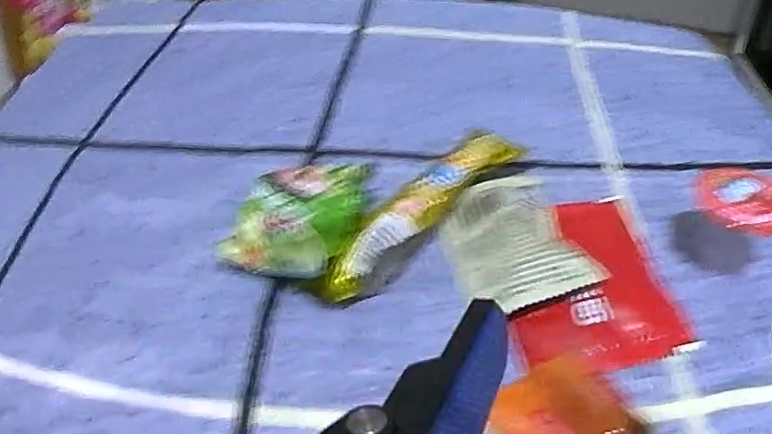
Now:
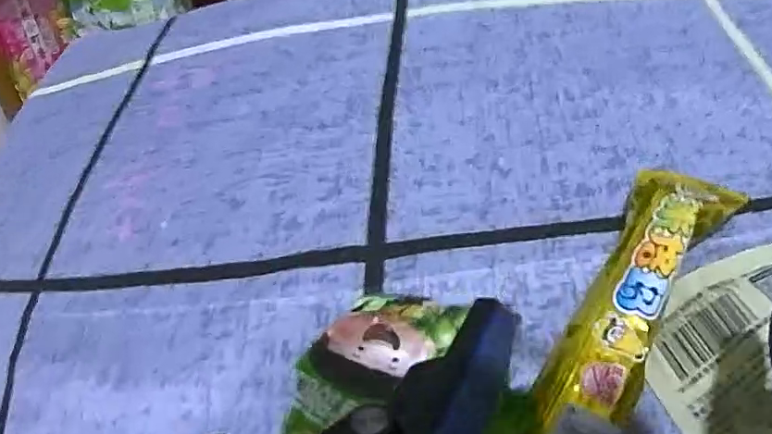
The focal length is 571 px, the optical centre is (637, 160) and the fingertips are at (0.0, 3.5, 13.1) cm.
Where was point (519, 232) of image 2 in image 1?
[396, 154]
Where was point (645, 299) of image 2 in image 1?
[447, 176]
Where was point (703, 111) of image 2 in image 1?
[537, 112]
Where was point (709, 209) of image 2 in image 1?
[507, 151]
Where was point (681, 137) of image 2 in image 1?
[515, 125]
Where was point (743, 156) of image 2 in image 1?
[550, 139]
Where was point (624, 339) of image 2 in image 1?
[428, 191]
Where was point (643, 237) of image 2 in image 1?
[455, 153]
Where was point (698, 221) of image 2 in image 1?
[495, 153]
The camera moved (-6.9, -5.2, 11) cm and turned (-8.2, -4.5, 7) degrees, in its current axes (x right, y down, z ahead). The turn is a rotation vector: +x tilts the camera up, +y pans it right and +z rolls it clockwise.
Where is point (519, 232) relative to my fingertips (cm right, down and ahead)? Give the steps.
Same point in image 1: (396, 154)
Lens distortion: small
Corrected for the turn = (396, 154) rotated by (8.2, 4.5, -7) degrees = (442, 99)
Parallax in y = 99 - 232 = -133 px
Pixels from centre = 99 - 160 = -61 px
Depth = (focal length * move down - pixels from centre * move ahead) / parallax = (571 * (-5.2) - (-61) * 11) / (-133) = (-2969.2 - (-671)) / (-133) = -2298.2 / (-133) = 17.3 cm
Right of the camera = (x - centre x) * depth / focal length = (519 - 637) * 17.3 / 571 = -3.6 cm
Down from the camera = (y - centre y) * depth / focal length = (232 - 160) * 17.3 / 571 = 2.2 cm
Offset = (right, down, depth) - fingertips = (-3.6, 2.2, 17.3) - (0.0, 3.5, 13.1) = (-3.6, -1.3, 4.2) cm
Would the fingertips close on that exact spot? no
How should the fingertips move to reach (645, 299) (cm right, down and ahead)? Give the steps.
Same point in image 1: (447, 176)
Lens distortion: small
Corrected for the turn = (447, 176) rotated by (8.2, 4.5, -7) degrees = (493, 115)
Parallax in y = 115 - 299 = -184 px
Pixels from centre = 115 - 160 = -45 px
Depth = (focal length * move down - pixels from centre * move ahead) / parallax = (571 * (-5.2) - (-45) * 11) / (-184) = (-2969.2 - (-495)) / (-184) = -2474.2 / (-184) = 13.4 cm
Right of the camera = (x - centre x) * depth / focal length = (645 - 637) * 13.4 / 571 = 0.2 cm
Down from the camera = (y - centre y) * depth / focal length = (299 - 160) * 13.4 / 571 = 3.3 cm
Offset = (right, down, depth) - fingertips = (0.2, 3.3, 13.4) - (0.0, 3.5, 13.1) = (0.2, -0.2, 0.3) cm
Would the fingertips close on that exact spot? yes
